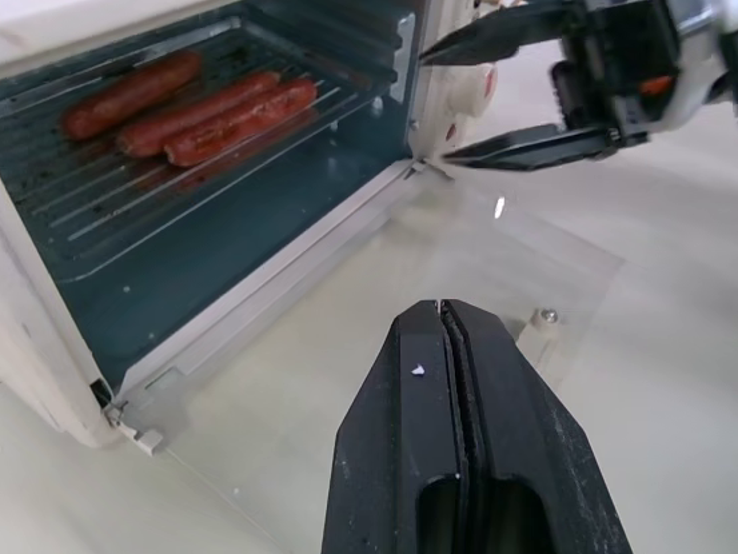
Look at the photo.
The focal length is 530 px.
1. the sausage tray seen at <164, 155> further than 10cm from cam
yes
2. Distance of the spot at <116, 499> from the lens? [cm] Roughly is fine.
22cm
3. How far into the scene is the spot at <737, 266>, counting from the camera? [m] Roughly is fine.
0.37m
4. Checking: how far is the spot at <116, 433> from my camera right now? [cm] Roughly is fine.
24cm
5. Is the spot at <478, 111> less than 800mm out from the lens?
yes
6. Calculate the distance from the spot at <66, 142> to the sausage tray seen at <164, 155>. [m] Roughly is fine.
0.05m
